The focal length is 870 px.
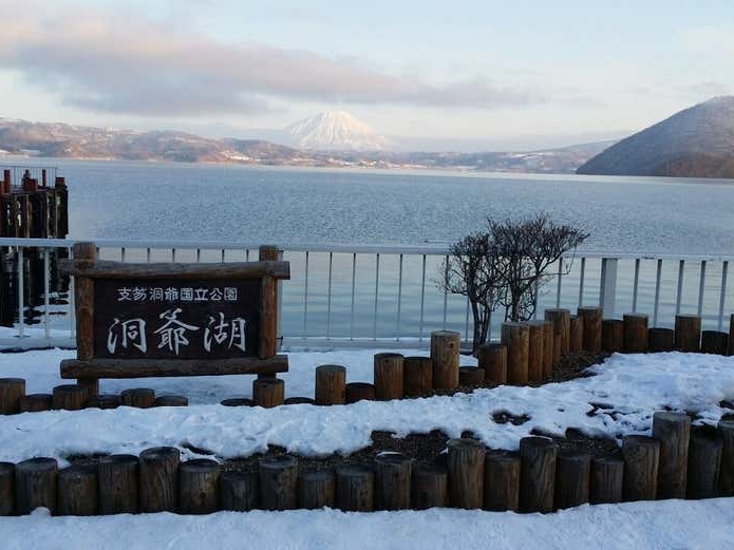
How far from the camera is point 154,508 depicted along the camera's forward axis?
4460 mm

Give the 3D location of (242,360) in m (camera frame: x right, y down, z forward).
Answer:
(-0.89, 0.61, 6.14)

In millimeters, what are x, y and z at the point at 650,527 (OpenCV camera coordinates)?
(1455, 1298, 4466)

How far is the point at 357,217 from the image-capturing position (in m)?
53.5

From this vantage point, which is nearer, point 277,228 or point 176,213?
point 277,228

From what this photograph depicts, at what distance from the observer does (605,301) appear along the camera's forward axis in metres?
8.47

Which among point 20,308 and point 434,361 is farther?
point 20,308

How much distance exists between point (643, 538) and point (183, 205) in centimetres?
6336

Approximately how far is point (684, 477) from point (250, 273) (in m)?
3.12

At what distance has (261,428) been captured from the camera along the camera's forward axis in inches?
206

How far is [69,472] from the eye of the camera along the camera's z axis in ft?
14.5

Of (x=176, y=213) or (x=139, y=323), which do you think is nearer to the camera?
(x=139, y=323)

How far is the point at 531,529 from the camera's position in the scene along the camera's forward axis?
439 centimetres

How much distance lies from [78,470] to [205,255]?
931 inches

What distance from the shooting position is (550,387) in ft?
20.1

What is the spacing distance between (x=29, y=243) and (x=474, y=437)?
445 cm

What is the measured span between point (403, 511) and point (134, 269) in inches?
107

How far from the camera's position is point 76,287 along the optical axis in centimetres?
609

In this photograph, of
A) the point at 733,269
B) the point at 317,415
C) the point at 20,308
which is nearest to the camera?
the point at 317,415

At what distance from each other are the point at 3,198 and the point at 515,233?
25947mm

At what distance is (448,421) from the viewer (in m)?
5.37

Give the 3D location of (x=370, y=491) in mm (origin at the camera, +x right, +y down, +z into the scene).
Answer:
(16, 1128, 4508)

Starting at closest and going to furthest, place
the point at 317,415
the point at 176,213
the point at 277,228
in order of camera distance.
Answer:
the point at 317,415 < the point at 277,228 < the point at 176,213
